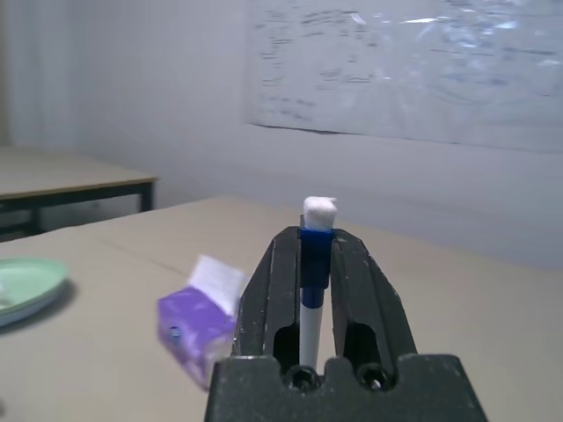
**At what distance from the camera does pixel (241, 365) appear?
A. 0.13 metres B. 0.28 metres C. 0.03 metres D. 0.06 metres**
D.

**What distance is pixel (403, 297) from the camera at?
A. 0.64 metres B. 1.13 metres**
A.

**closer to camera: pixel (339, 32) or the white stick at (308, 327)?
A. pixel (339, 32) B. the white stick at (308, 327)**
B.

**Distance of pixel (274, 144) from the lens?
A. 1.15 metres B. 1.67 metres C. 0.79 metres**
B.

